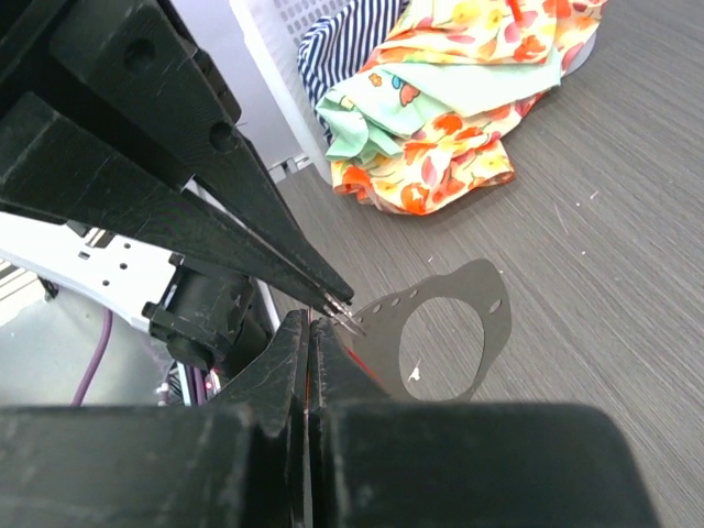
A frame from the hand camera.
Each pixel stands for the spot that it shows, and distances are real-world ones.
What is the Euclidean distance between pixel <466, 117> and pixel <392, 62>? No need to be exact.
Roughly 10 centimetres in a straight line.
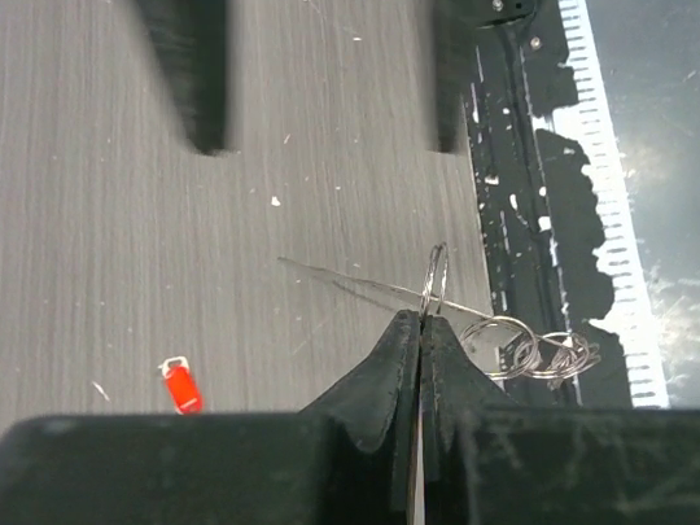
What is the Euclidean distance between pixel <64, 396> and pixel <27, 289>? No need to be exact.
Roughly 12 centimetres in a straight line.
